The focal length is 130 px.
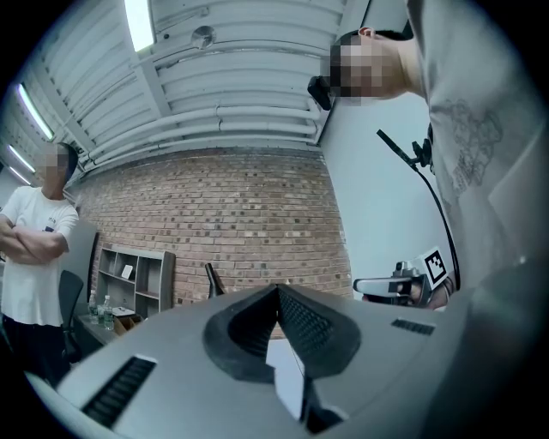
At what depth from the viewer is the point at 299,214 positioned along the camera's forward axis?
1059mm

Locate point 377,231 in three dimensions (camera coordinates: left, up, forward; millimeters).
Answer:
(-665, -82, 721)

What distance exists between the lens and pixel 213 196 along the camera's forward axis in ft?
3.445

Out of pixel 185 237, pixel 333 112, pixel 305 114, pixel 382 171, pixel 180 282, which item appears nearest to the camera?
pixel 382 171

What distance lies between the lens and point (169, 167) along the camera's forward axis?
3.771ft

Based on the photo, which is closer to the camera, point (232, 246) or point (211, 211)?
point (232, 246)

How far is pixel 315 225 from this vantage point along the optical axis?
3.388ft

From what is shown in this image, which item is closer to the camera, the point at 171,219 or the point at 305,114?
the point at 171,219

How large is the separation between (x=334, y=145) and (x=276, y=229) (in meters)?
1.056

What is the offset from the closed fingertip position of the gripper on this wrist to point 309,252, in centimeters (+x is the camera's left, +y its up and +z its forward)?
(-24.7, -19.6, 83.3)

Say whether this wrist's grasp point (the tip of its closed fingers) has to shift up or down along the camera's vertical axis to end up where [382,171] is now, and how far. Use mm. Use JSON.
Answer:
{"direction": "up", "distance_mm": 367}

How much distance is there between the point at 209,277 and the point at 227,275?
0.140 m

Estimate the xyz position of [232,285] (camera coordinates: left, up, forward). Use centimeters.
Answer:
(29.4, -44.7, 80.1)

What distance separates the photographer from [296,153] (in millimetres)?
1367

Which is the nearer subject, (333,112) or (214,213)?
(214,213)

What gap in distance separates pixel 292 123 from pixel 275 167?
516 mm

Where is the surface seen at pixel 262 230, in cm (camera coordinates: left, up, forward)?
(10.1, -8.2, 97.6)

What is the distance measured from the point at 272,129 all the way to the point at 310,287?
1423 millimetres

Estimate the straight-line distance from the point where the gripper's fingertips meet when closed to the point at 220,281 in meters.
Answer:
0.874

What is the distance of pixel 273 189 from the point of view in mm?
1135

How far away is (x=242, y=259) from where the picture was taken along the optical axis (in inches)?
34.55

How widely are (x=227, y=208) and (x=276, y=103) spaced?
50.80 inches

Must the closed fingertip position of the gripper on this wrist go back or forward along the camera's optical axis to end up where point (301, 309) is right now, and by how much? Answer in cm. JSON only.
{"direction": "back", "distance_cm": 3.7}

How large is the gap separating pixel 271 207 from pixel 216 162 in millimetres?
774

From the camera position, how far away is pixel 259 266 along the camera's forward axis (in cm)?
87.1

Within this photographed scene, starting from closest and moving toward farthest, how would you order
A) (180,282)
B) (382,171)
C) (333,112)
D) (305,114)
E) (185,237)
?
(382,171)
(180,282)
(185,237)
(305,114)
(333,112)

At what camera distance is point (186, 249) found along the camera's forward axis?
2.812 ft
